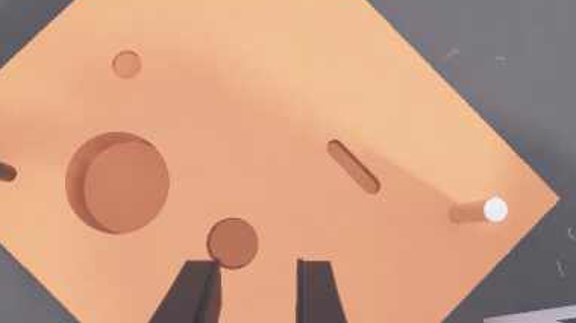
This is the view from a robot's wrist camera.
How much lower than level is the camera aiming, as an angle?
83°
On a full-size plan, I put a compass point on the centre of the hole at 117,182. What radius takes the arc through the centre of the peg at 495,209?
12.1 centimeters
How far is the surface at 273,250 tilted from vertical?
90°
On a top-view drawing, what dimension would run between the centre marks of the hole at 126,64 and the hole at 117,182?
4.2 centimeters
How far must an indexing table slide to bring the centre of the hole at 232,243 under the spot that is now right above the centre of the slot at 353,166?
5.1 centimeters
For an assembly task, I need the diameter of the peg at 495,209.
0.7 centimeters
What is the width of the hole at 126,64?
1.0 centimeters
